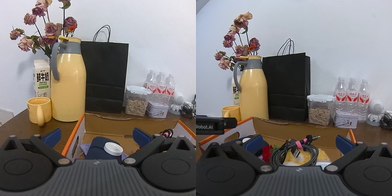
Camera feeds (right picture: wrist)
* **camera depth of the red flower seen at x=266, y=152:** 19.7 centimeters.
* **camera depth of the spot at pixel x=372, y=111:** 47.0 centimeters.
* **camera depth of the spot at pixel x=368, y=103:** 47.1 centimeters.
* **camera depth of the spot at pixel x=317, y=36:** 55.6 centimeters.
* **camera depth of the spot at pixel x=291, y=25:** 59.3 centimeters.
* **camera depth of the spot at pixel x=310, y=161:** 15.5 centimeters.
